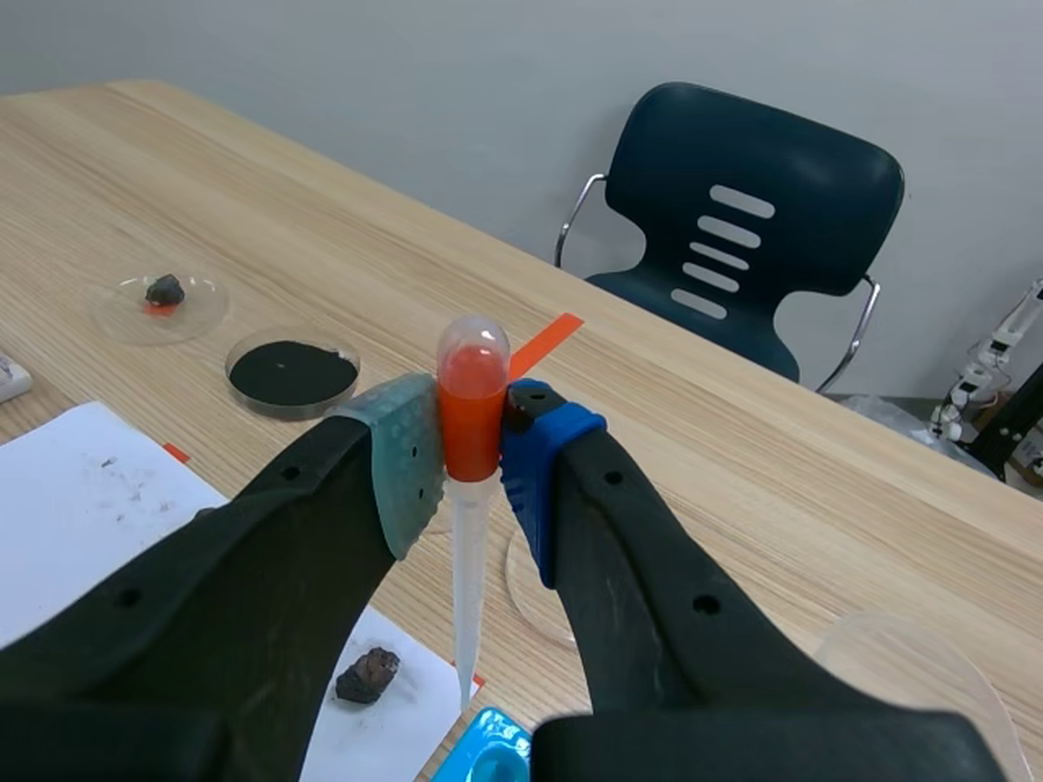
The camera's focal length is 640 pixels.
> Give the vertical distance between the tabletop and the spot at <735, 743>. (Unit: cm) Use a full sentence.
Measured up from the tabletop, the spot at <735, 743> is at 26.8 cm.
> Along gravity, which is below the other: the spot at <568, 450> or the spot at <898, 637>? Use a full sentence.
The one that's lower is the spot at <898, 637>.
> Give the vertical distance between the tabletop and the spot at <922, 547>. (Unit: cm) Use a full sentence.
Relative to the tabletop, the height of the spot at <922, 547> is 0.0 cm.
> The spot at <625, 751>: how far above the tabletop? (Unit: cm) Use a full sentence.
Measured up from the tabletop, the spot at <625, 751> is at 26.6 cm.
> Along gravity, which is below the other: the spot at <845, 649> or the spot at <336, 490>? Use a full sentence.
Of the spot at <845, 649> and the spot at <336, 490>, the spot at <845, 649> is lower.
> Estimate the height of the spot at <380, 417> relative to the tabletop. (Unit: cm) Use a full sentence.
Relative to the tabletop, the height of the spot at <380, 417> is 24.1 cm.
